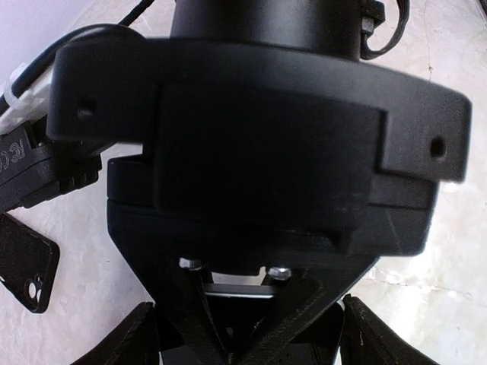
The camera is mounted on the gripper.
How far does the arm still need to advance before the fingertips are even with the black phone case at pixel x=23, y=270 in cm? Reply in plain English.
Answer: It's 8.3 centimetres.
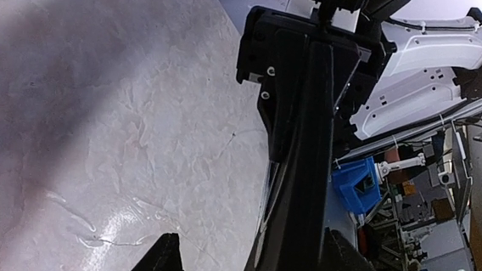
How far does the arm still need to advance before the fingertips are even with the thick black slab at pixel x=300, y=174 in cm? Reply in plain English.
Answer: It's 1.0 centimetres.
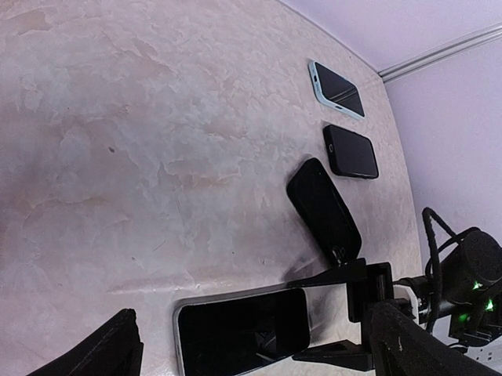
How far does the arm still need to advance before the fingertips are even with the black phone case at pixel x=323, y=207 in cm? Reply in plain English.
Answer: It's 22.9 centimetres.
